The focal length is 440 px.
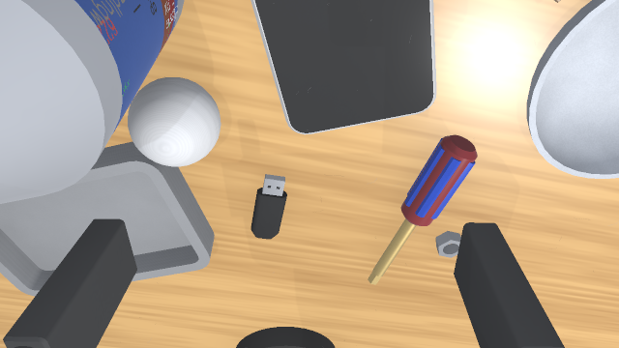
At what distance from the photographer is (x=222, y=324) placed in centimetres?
36.1

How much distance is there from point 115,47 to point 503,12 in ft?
0.557

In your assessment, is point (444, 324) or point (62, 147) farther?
point (444, 324)

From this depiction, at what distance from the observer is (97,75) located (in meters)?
0.110

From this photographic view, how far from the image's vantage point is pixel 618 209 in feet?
0.939

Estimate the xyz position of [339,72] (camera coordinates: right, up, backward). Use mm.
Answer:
(15, 49, -212)

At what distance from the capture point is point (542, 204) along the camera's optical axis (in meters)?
0.282

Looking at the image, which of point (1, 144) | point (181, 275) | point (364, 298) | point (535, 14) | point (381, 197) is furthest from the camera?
point (364, 298)

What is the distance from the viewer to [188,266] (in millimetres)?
283

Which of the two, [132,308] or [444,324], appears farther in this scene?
[444,324]

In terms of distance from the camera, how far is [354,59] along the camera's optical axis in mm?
209

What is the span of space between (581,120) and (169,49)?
216 mm

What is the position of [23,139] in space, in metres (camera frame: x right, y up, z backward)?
(-0.064, 0.008, -0.099)

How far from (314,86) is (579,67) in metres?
0.131

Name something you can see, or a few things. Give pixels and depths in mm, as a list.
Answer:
- tray (123, 197): 267 mm
- screwdriver (429, 193): 247 mm
- nut (445, 245): 292 mm
- plug (269, 207): 268 mm
- ball (174, 122): 193 mm
- bottle (70, 83): 104 mm

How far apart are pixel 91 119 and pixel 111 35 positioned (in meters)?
0.026

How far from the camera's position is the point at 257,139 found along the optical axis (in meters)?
0.246

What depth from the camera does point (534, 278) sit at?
331 mm
